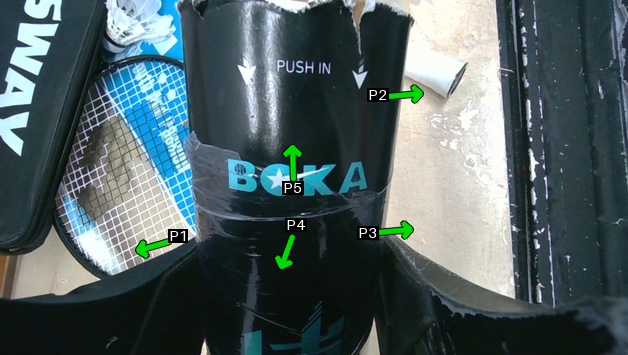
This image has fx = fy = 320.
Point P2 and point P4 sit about 0.24 meters from each other.
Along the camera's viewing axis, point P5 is 0.08 meters out.
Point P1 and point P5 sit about 0.29 meters from each other.
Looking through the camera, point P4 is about 0.09 meters away.
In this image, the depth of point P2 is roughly 0.28 meters.
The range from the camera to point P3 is 0.26 meters.
